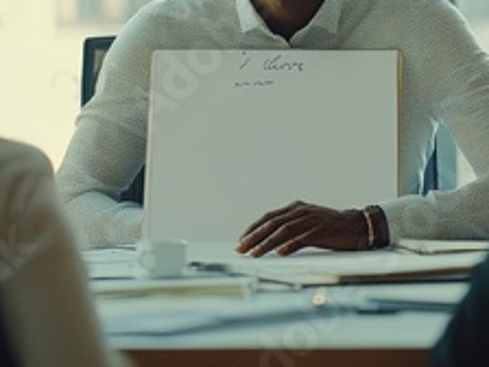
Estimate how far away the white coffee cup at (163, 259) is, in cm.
209.8
